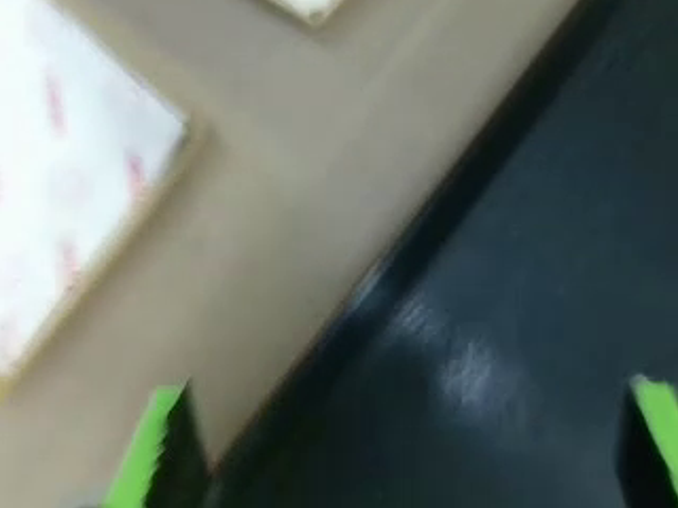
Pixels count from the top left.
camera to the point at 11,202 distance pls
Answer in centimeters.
Roughly 29.5 centimeters.
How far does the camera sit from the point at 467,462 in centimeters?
Roughly 30.1 centimeters.
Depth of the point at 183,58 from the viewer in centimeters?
Roughly 29.7 centimeters.
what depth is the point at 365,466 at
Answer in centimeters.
Roughly 29.9 centimeters.
